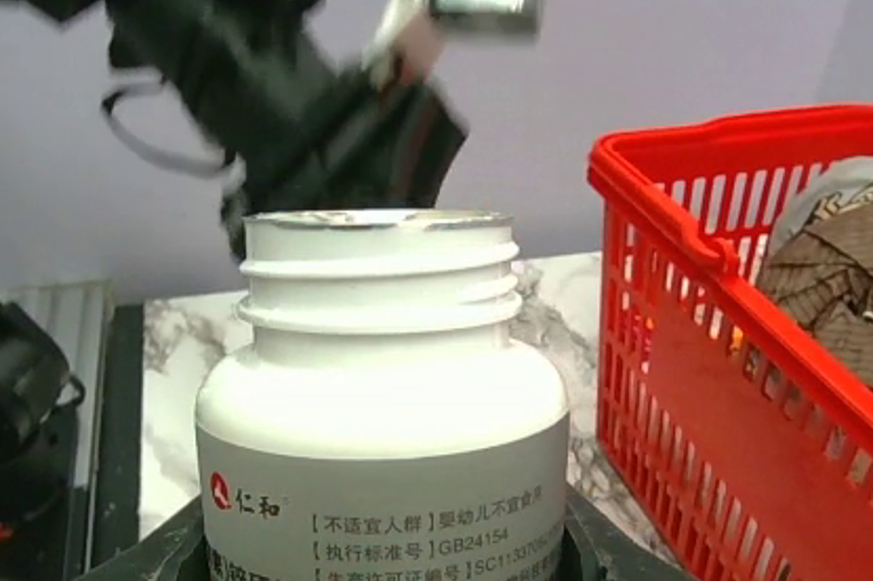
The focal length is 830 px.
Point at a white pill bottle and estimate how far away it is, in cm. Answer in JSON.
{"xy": [383, 441], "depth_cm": 9.3}
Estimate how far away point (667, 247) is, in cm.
44.7
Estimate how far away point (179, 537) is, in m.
0.115
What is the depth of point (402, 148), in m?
0.312
